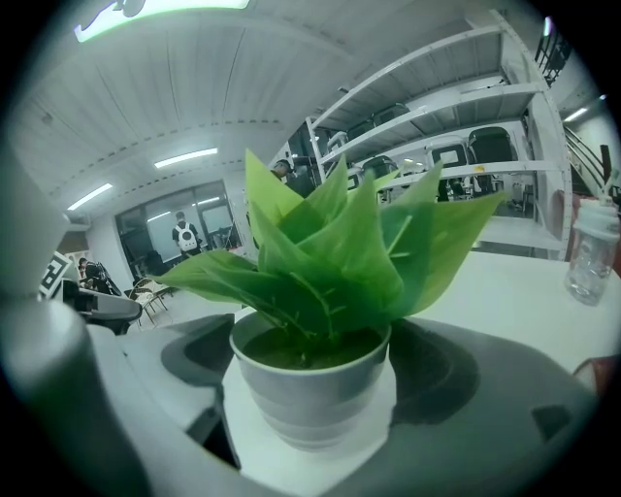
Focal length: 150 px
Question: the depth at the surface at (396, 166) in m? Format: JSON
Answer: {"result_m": 1.14}

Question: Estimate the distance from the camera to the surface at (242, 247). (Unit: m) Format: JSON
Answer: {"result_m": 3.94}

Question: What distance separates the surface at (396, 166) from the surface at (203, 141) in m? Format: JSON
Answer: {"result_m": 3.24}

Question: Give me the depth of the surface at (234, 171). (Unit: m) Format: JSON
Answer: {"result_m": 3.83}

